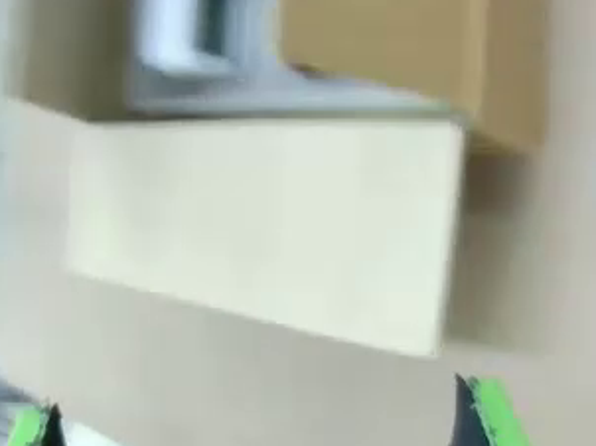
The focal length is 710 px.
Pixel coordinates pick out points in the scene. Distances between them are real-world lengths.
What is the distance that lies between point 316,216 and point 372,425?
0.612ft

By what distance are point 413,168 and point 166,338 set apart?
0.371 metres

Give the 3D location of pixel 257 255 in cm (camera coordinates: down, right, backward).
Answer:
(2.0, -2.5, -44.8)

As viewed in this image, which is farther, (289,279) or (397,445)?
(397,445)

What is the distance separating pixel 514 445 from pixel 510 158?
14.29 inches

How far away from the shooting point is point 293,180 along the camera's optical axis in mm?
431

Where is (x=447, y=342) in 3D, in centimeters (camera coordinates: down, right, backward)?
(8.0, 10.2, -47.9)

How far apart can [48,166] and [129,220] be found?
33.4 cm

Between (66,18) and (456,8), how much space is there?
32.2cm

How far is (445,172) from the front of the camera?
36.3cm

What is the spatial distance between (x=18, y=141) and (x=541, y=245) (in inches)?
26.52

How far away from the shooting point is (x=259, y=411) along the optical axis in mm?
587

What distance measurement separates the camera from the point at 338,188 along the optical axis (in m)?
0.408

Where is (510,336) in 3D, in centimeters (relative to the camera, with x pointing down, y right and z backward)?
(7.2, 13.8, -45.0)

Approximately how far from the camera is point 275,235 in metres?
0.438

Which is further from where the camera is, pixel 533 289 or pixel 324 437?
pixel 324 437

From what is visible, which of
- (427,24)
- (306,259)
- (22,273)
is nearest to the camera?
(427,24)

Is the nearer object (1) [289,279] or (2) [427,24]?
(2) [427,24]

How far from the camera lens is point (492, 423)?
122 millimetres

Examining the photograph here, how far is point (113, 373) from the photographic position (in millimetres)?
717

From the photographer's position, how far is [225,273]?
466 mm

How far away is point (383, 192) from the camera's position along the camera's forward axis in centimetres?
38.8

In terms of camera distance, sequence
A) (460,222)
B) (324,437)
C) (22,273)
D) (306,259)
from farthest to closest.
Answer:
1. (22,273)
2. (324,437)
3. (460,222)
4. (306,259)
